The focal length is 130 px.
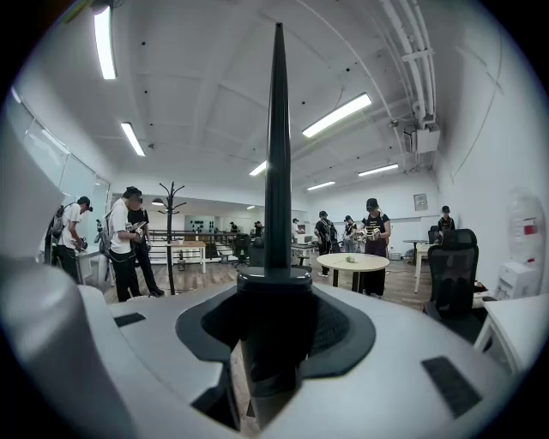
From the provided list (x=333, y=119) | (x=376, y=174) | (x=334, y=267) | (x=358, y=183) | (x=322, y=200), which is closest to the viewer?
(x=334, y=267)

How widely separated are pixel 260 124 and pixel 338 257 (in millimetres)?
3258

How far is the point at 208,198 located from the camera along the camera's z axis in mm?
3927

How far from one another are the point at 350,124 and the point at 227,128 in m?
2.97

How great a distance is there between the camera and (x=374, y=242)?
178.7cm

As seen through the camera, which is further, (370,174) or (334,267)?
(370,174)

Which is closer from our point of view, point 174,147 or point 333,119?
point 333,119

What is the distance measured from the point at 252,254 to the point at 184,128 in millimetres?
3609

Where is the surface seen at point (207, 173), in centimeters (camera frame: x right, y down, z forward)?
(-238.2, -145.1, 402.7)

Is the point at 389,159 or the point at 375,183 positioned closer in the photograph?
the point at 389,159

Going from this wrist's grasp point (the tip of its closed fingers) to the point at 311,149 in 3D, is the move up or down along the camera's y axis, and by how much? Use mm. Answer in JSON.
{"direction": "up", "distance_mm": 1989}

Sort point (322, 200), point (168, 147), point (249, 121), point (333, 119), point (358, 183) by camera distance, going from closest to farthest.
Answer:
point (333, 119), point (249, 121), point (168, 147), point (358, 183), point (322, 200)

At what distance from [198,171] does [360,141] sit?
506.3 cm

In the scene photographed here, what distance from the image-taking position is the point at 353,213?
4.98 m

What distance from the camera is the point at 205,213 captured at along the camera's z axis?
573.0 centimetres

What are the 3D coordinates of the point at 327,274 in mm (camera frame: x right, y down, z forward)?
(1294, 1505, 2992)

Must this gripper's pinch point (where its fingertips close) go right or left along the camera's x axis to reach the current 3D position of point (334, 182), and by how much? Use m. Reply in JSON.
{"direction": "right", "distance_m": 2.342}

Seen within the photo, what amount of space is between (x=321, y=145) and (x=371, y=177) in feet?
9.26

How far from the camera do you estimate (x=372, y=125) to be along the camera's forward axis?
2.22 m

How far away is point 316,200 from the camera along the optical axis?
6.22 meters

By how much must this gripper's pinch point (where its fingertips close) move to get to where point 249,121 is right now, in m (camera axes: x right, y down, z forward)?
(-0.637, -2.296, 2.528)

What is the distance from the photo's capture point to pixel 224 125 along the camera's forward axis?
8.946 ft

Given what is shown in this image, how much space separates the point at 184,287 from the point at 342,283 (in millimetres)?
3268

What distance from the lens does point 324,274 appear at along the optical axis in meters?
2.98

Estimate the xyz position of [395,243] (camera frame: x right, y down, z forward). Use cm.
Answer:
(440.8, 102.0, 374.6)

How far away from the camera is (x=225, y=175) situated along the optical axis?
4.34 metres

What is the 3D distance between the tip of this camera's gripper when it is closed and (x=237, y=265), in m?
4.10
